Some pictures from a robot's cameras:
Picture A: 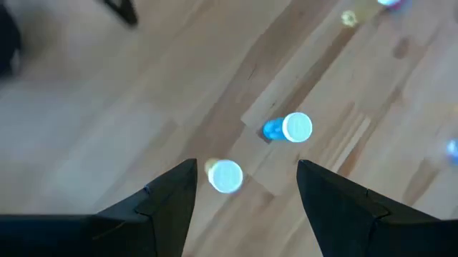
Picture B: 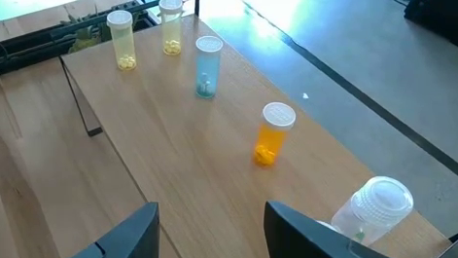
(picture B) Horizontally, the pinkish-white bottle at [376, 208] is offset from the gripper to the right.
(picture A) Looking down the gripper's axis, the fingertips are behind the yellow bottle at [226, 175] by 70 millimeters.
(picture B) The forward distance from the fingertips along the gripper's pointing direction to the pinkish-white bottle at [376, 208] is 96 millimeters.
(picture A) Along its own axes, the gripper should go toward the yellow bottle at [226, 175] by 14 millimeters left and 45 millimeters down.
